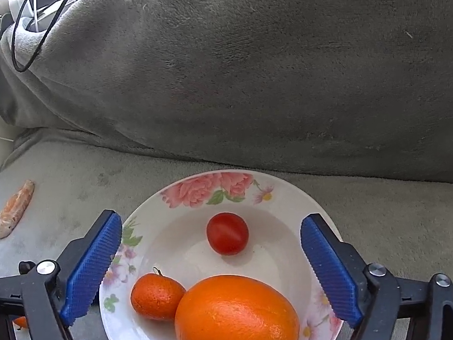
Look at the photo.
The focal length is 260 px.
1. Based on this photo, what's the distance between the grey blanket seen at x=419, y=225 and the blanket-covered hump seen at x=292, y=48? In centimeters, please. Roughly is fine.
17 cm
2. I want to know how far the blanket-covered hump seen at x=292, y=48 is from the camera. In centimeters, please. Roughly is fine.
14 cm
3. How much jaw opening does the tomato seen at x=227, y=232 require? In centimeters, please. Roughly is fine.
3 cm
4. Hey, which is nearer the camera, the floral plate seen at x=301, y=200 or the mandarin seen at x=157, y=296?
the mandarin
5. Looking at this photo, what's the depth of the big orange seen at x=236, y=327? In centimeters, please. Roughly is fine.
10 cm
